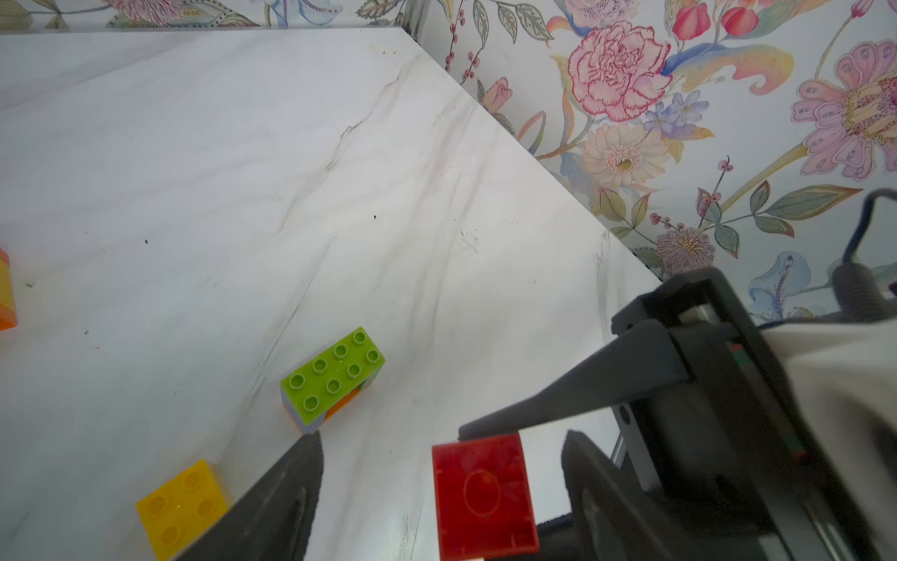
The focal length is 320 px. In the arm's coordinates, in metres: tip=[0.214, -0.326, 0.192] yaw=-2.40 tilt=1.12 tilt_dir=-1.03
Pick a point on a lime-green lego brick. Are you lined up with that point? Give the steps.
Lime-green lego brick: at (322, 382)
Where the gripper would land if it went straight down: (352, 487)
Gap right in the image ≈ -0.036 m
Gap up in the image ≈ 0.052 m
Image right, in the arm's axes = (cos(yaw), sin(yaw)) = (cos(-2.40), sin(-2.40)) = (-0.737, -0.675)
Image up, in the arm's axes = (-sin(yaw), cos(yaw)) = (0.675, -0.737)
Move = gap right × image right + gap up × image up = -0.036 × (-0.737, -0.675) + 0.052 × (0.675, -0.737) = (0.062, -0.014) m
New position = tip + move = (0.214, -0.326) + (0.062, -0.014) = (0.276, -0.340) m
Distance to move = √(0.062² + (-0.014)²) = 0.064 m
Lined up (within 0.02 m)? 0.064 ≥ 0.02, so no
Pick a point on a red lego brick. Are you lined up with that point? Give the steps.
Red lego brick: at (484, 505)
Where the gripper would land if it went straight down: (352, 487)
Gap right in the image ≈ 0.019 m
Gap up in the image ≈ -0.013 m
Image right, in the arm's axes = (cos(yaw), sin(yaw)) = (cos(-2.40), sin(-2.40)) = (-0.737, -0.675)
Image up, in the arm's axes = (-sin(yaw), cos(yaw)) = (0.675, -0.737)
Move = gap right × image right + gap up × image up = 0.019 × (-0.737, -0.675) + (-0.013) × (0.675, -0.737) = (-0.023, -0.003) m
New position = tip + move = (0.214, -0.326) + (-0.023, -0.003) = (0.191, -0.329) m
Distance to move = √((-0.023)² + (-0.003)²) = 0.023 m
Lined up (within 0.02 m)? 0.023 ≥ 0.02, so no
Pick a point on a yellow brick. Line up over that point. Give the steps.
Yellow brick: at (188, 503)
Where the gripper would land if it went straight down: (352, 487)
Gap right in the image ≈ -0.092 m
Gap up in the image ≈ -0.010 m
Image right, in the arm's axes = (cos(yaw), sin(yaw)) = (cos(-2.40), sin(-2.40)) = (-0.737, -0.675)
Image up, in the arm's axes = (-sin(yaw), cos(yaw)) = (0.675, -0.737)
Move = gap right × image right + gap up × image up = -0.092 × (-0.737, -0.675) + (-0.010) × (0.675, -0.737) = (0.061, 0.069) m
New position = tip + move = (0.214, -0.326) + (0.061, 0.069) = (0.275, -0.257) m
Distance to move = √(0.061² + 0.069²) = 0.092 m
Lined up to begin with (within 0.02 m)? 0.092 ≥ 0.02, so no
